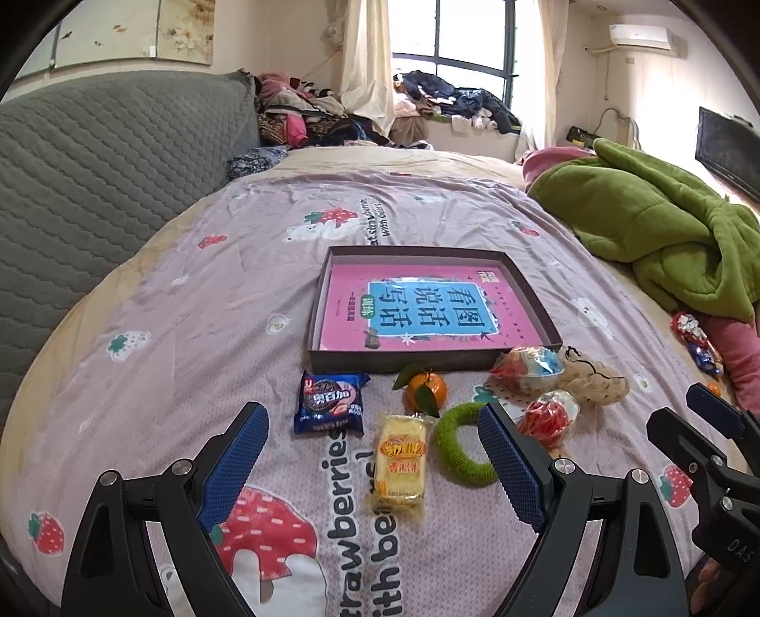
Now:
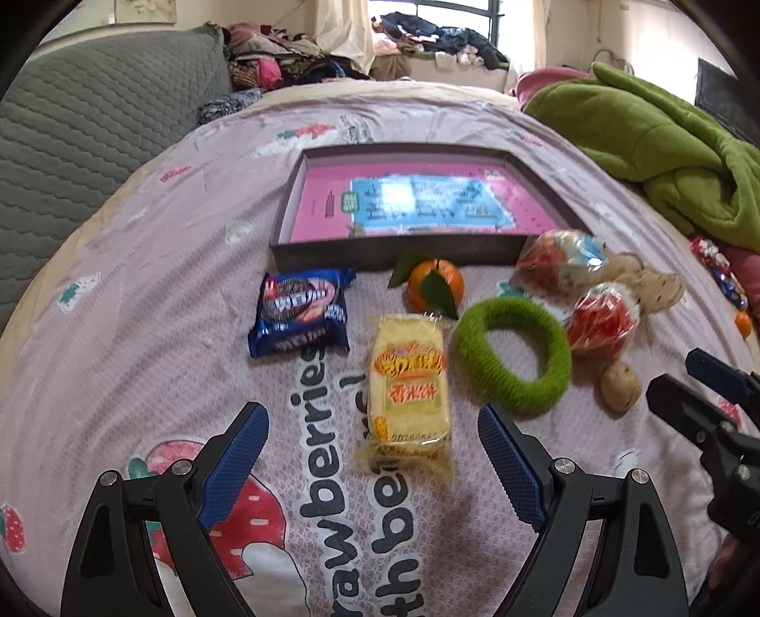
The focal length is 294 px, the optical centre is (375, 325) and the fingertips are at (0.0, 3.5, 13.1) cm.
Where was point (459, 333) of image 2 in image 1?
[437, 429]
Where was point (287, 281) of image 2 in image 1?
[321, 381]
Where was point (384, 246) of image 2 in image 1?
[393, 356]
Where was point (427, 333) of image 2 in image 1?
[416, 429]
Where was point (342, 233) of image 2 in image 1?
[361, 340]
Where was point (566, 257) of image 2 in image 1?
[527, 370]
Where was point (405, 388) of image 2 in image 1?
[398, 464]
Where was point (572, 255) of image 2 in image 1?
[532, 368]
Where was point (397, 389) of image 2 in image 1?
[393, 464]
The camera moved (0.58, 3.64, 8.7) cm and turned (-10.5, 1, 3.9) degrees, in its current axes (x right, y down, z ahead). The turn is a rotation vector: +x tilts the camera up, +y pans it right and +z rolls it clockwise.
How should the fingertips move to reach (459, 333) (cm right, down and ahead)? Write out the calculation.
In image 1: (437, 429)
Lens distortion: too large to triangulate
Estimated depth ~ 16.4 cm
Right of the camera = (x - centre x) * depth / focal length = (459 - 375) * 16.4 / 294 = 4.7 cm
Down from the camera = (y - centre y) * depth / focal length = (333 - 325) * 16.4 / 294 = 0.4 cm
Offset = (right, down, depth) - fingertips = (4.7, 0.4, 16.4) - (0.0, 3.5, 13.1) = (4.7, -3.1, 3.3) cm
Would closing now pinch that exact spot? no
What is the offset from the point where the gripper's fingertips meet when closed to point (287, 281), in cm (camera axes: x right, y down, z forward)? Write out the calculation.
In image 1: (321, 381)
Lens distortion: too large to triangulate
Estimated depth ~ 19.5 cm
Right of the camera ~ -6.1 cm
Down from the camera ~ -3.1 cm
Offset = (right, down, depth) - fingertips = (-6.1, -3.1, 19.5) - (0.0, 3.5, 13.1) = (-6.1, -6.6, 6.4) cm
Would closing now pinch that exact spot? no
